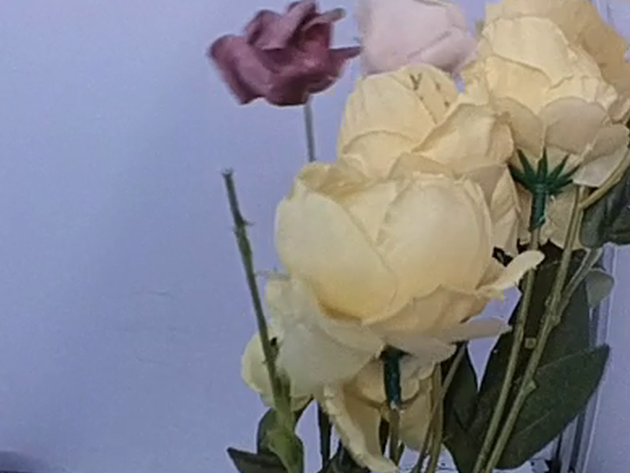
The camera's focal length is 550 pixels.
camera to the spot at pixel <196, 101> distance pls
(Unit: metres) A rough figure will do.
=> Roughly 0.45 metres
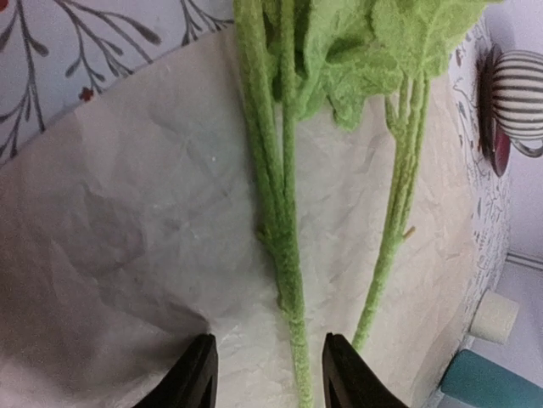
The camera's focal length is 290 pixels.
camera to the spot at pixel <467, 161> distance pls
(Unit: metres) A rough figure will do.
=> Roughly 0.23 metres
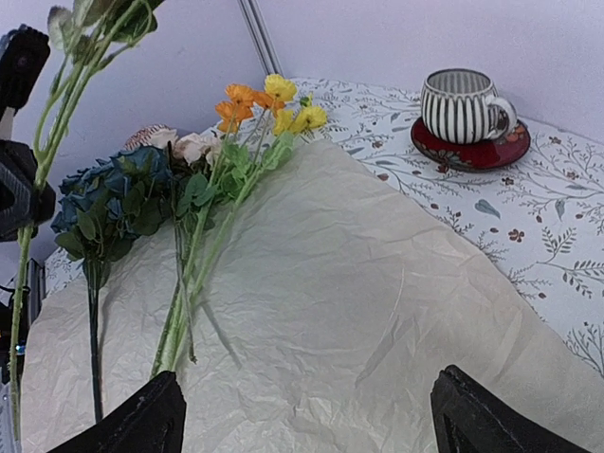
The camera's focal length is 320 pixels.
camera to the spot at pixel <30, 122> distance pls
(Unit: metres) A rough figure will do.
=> Roughly 0.45 metres
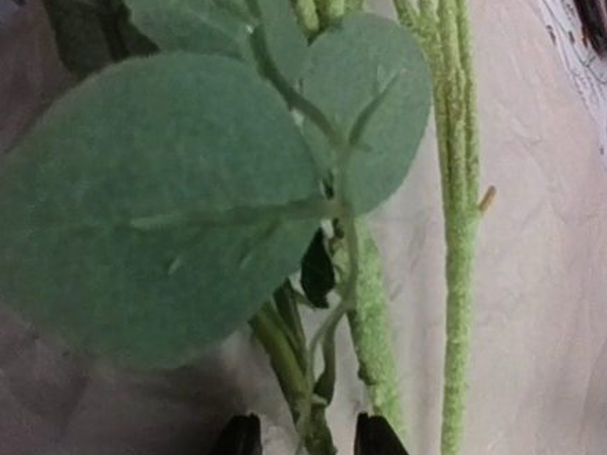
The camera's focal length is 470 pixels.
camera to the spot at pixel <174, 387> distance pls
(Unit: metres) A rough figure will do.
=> Roughly 0.09 metres
